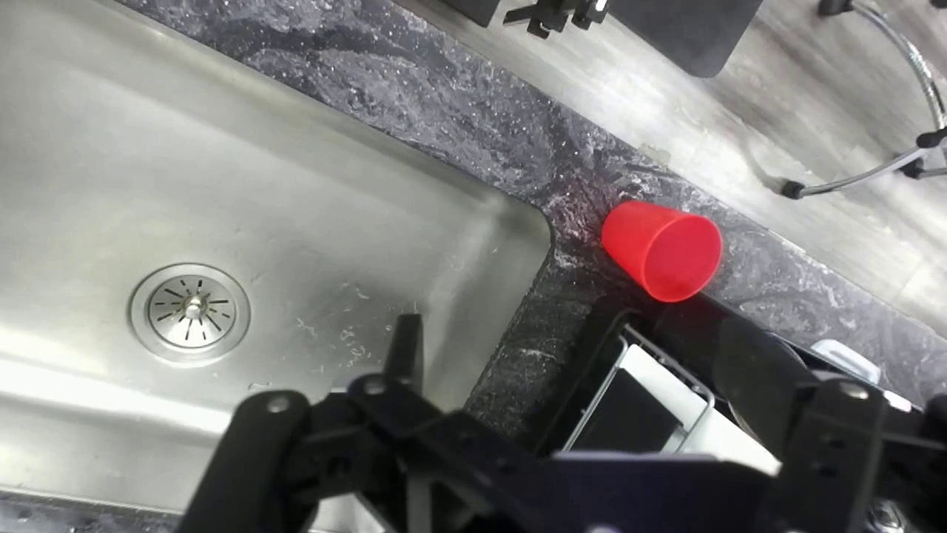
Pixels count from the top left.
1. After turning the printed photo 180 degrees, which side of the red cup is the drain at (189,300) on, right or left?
right
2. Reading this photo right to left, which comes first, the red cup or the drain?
the red cup
